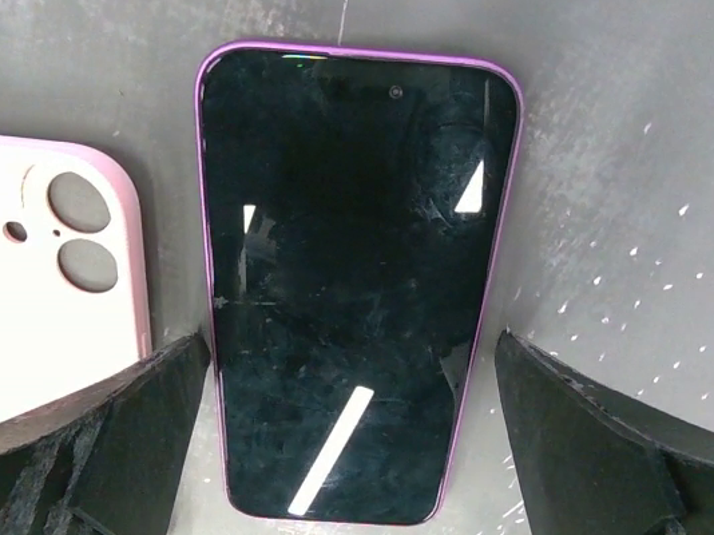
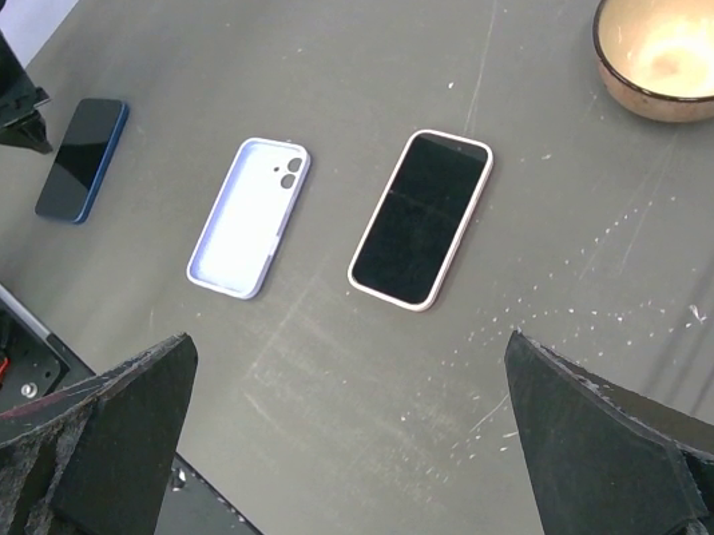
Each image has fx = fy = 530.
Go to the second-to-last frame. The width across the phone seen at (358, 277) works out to 6.9 cm.
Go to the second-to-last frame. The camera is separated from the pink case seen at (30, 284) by 14.1 cm.
